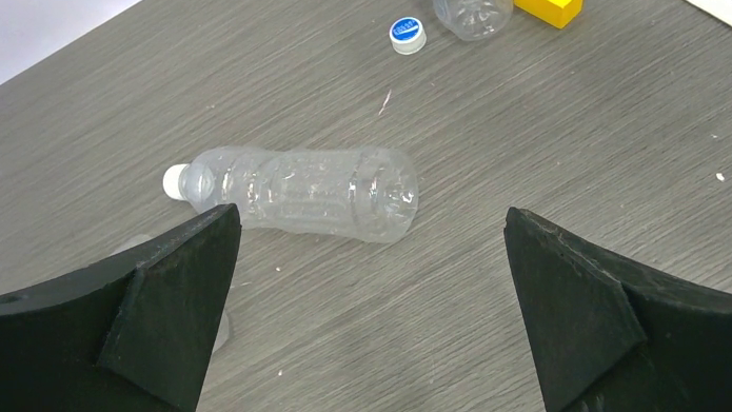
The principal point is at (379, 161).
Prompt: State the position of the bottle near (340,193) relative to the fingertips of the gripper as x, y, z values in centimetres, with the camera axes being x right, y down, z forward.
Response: (-2.0, 0.1, 13.0)

